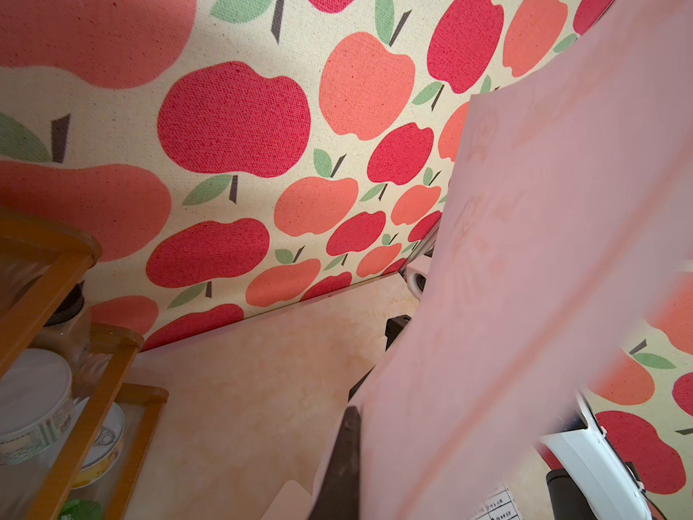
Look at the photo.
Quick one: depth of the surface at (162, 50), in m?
Depth: 0.258 metres.
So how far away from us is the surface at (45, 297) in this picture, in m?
0.231 metres or so.
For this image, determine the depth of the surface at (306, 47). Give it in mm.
The depth is 330 millimetres.
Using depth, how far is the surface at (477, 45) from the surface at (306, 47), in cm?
It's about 33.8 centimetres.
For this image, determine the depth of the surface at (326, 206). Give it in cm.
Roughly 55.8 centimetres from the viewpoint.
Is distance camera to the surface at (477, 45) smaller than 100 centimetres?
Yes.
